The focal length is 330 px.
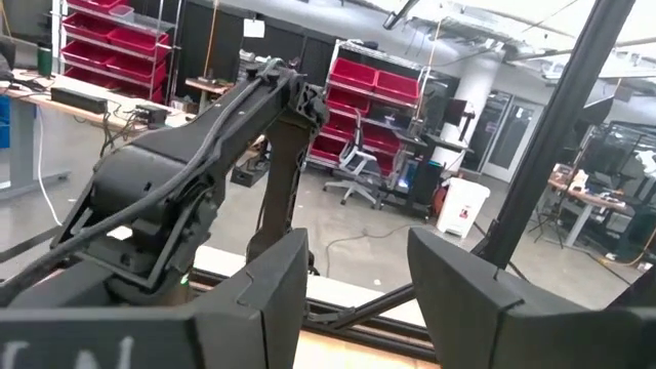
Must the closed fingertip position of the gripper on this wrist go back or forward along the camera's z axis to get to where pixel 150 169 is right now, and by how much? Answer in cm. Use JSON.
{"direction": "forward", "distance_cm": 10.7}

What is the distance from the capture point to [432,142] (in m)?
3.766

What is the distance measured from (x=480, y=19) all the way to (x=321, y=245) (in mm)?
4030

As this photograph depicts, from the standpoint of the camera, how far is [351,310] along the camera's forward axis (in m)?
0.615

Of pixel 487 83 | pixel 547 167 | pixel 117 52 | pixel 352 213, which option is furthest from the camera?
pixel 487 83

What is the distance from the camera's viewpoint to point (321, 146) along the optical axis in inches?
171.28

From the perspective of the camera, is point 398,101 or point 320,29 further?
point 320,29

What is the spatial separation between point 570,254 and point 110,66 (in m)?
6.456

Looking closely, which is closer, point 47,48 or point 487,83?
point 47,48

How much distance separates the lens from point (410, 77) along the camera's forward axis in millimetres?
4481

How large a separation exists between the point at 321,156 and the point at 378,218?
1184 mm

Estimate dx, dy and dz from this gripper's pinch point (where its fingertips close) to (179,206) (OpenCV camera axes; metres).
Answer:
(-0.111, -0.006, 0.111)

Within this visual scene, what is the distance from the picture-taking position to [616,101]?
442.4 centimetres

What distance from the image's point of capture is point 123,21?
13.335 feet

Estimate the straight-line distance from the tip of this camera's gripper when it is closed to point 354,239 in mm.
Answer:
2981

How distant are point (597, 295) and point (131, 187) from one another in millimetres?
4350

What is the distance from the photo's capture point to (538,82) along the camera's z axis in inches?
189.70

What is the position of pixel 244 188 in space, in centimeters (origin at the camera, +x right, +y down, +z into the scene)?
(-90.3, 0.5, 347.0)

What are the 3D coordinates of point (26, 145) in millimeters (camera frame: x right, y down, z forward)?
(-2050, -286, 2209)

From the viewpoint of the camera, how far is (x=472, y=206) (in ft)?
12.239

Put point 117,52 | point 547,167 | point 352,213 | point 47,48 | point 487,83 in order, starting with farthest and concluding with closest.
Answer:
point 487,83 > point 117,52 > point 352,213 > point 47,48 > point 547,167

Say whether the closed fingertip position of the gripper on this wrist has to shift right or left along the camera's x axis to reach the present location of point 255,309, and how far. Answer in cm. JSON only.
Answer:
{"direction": "left", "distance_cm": 2.3}

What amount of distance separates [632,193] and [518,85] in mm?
2037

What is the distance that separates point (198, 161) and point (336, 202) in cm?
361.5

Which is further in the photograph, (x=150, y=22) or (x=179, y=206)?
(x=150, y=22)

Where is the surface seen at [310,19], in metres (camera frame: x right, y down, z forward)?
(-0.289, -2.328, 4.589)

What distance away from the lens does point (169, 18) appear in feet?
14.149
